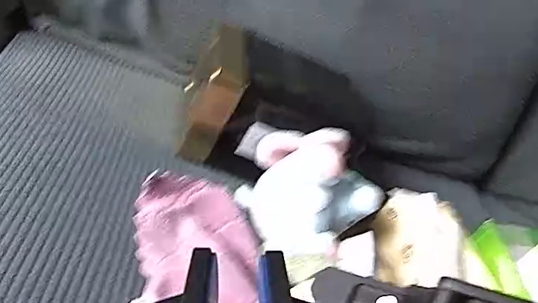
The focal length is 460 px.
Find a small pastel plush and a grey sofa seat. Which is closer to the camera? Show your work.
Small pastel plush: pixel (304, 200), depth: about 34.0 cm
Grey sofa seat: pixel (1, 251), depth: about 25.8 cm
Depths: 25.8 < 34.0
Answer: grey sofa seat
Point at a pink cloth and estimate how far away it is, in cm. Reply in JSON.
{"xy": [184, 214], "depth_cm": 34.6}
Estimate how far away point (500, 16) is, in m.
0.511
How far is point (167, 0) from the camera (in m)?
0.455
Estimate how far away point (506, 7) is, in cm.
51.0
